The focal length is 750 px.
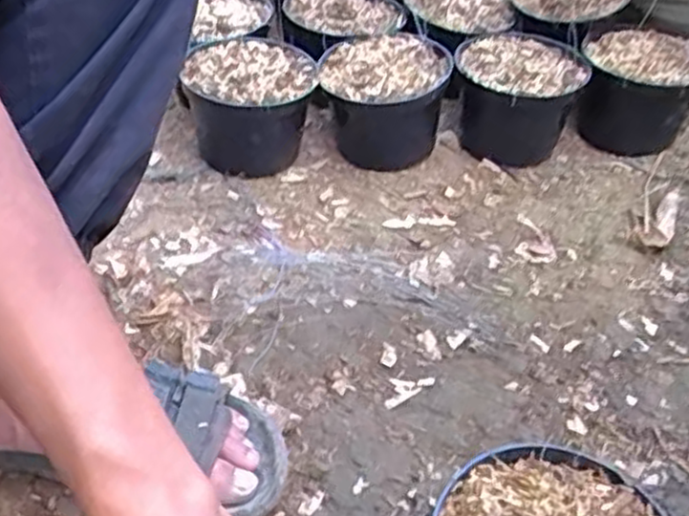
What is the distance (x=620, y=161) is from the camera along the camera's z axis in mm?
858

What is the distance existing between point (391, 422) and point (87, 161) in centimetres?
31.3

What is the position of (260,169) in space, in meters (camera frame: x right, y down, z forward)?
(-0.094, -0.099, 0.842)

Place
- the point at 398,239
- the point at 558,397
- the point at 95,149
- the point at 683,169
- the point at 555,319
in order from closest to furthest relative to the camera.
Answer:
the point at 95,149 < the point at 558,397 < the point at 555,319 < the point at 398,239 < the point at 683,169

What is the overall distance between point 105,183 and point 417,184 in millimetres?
422

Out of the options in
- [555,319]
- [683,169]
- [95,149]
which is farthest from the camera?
[683,169]

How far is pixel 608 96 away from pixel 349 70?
0.278m

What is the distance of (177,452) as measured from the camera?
1.151ft

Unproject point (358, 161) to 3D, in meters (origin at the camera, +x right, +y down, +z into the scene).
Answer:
(0.017, -0.112, 0.877)

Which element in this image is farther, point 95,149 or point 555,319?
point 555,319

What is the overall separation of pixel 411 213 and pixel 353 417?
265 mm

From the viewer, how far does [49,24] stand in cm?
41.8

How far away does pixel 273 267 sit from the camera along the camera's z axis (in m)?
0.729

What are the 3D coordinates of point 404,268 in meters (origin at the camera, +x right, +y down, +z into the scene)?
(0.059, 0.010, 0.731)

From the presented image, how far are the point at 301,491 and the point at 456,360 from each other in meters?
0.181

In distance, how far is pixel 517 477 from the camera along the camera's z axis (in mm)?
470

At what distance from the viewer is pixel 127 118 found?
1.537ft

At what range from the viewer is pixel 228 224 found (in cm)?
77.5

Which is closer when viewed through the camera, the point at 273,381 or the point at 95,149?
the point at 95,149

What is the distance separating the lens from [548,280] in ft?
2.392

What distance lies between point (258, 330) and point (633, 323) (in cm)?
34.3

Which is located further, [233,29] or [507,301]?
[233,29]

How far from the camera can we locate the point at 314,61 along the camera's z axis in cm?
82.1
